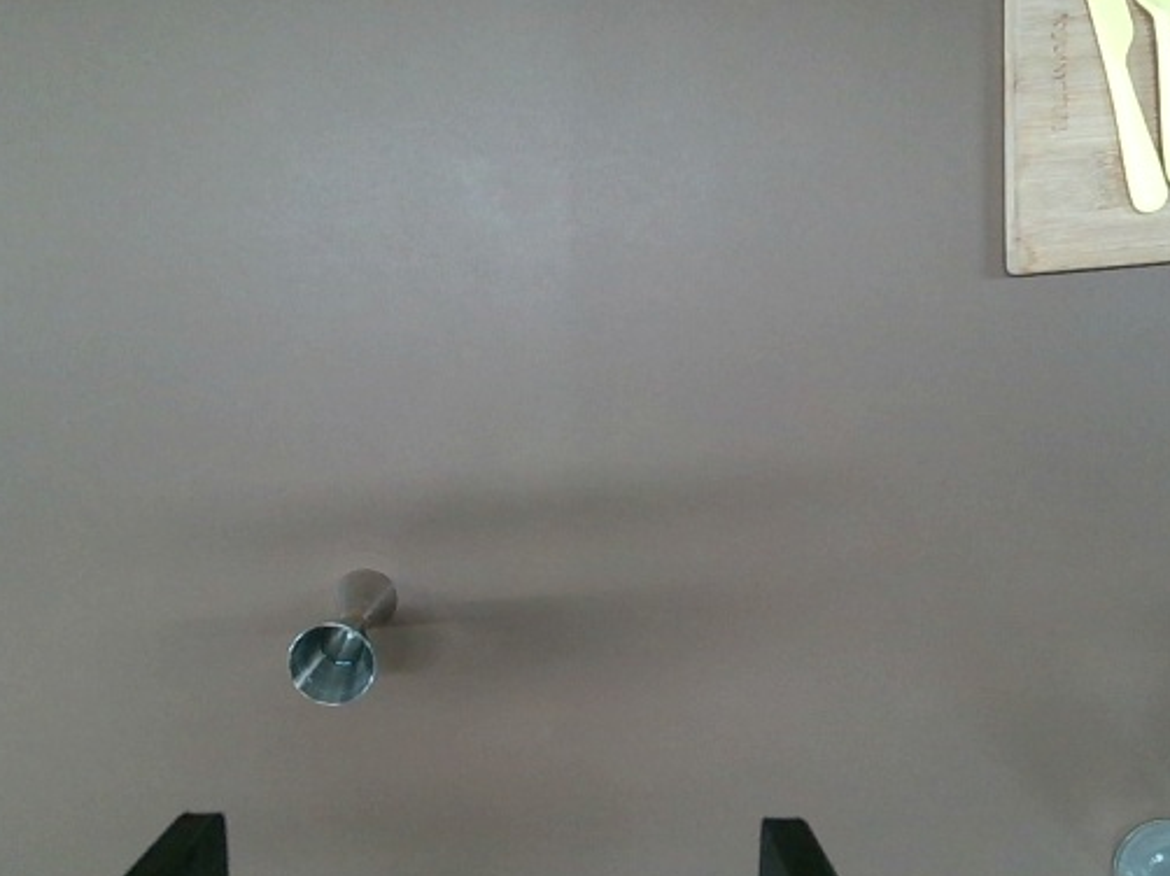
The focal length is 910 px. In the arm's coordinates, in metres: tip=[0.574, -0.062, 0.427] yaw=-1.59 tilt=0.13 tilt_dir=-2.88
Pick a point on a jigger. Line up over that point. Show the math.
Jigger: pixel (341, 648)
Spot straight below the gripper: (514, 441)
Offset right in the picture ≈ -0.100 m
Offset up in the picture ≈ -0.100 m
Picture right, in the arm's axes = (cos(yaw), sin(yaw)) = (cos(-1.59), sin(-1.59)) = (-0.019, -1.000)
Picture up, in the arm's axes = (-sin(yaw), cos(yaw)) = (1.000, -0.019)
Move = offset right × picture right + offset up × picture up = -0.100 × (-0.019, -1.000) + (-0.100) × (1.000, -0.019) = (-0.098, 0.102) m
Target = tip + move = (0.574, -0.062) + (-0.098, 0.102) = (0.476, 0.040) m
Distance to move = √((-0.098)² + 0.102²) = 0.141 m
Lined up before moving (within 0.02 m)? 0.141 ≥ 0.02, so no
